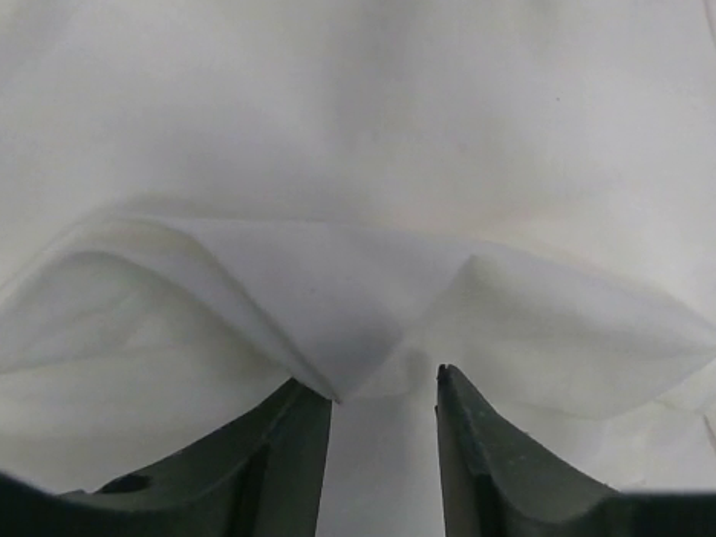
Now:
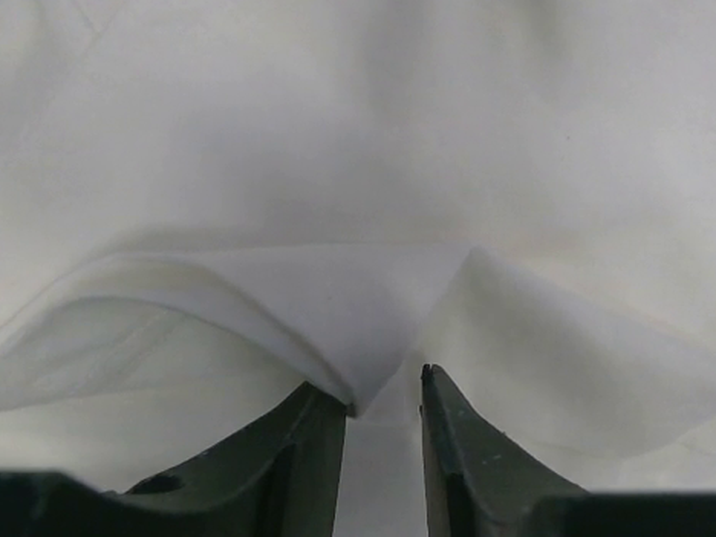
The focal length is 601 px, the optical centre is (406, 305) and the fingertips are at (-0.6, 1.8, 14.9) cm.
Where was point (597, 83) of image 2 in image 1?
[584, 44]
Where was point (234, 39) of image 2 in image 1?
out of view
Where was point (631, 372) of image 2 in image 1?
[614, 338]
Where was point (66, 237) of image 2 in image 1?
[61, 194]
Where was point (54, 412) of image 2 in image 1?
[52, 376]
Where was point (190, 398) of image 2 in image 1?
[186, 364]
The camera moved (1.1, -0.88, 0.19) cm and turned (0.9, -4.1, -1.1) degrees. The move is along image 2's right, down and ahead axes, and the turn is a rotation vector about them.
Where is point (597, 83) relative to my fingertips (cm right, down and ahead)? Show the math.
Match in image 1: (584, 44)
Lens distortion: small
With the camera's turn undone = (584, 44) rotated by (-0.9, 4.1, 1.1) degrees = (636, 53)
Disparity in x = 636 − 597 = 39 px
Pixels from centre = 636 − 406 = 230 px
Depth = (focal length × move right − pixels from centre × move ahead) ÷ disparity = (601 × 1.1 − 230 × 0.19) ÷ 39 = (661.1 − 43.7) ÷ 39 = 617.4 ÷ 39 = 15.8 cm
Right of the camera = (x − centre x) × depth ÷ focal length = (597 − 406) × 15.8 ÷ 601 = 5.0 cm
Down from the camera = (y − centre y) × depth ÷ focal length = (83 − 305) × 15.8 ÷ 601 = -5.8 cm
From the fingertips = (right, down, depth) − fingertips = (5.0, -5.8, 15.8) − (-0.6, 1.8, 14.9) = (5.6, -7.6, 0.9) cm
Between the fingers? no
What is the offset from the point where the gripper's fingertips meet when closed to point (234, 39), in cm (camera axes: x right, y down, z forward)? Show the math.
Match in image 1: out of view, so can't triangulate
Depth by eye ≈ 13.2 cm
Right of the camera = (x − centre x) × depth ÷ focal length = (234 − 406) × 13.2 ÷ 601 = -3.8 cm
Down from the camera = (y − centre y) × depth ÷ focal length = (39 − 305) × 13.2 ÷ 601 = -5.8 cm
From the fingertips = (right, down, depth) − fingertips = (-3.8, -5.8, 13.2) − (-0.6, 1.8, 14.9) = (-3.2, -7.6, -1.7) cm
Between the fingers? no
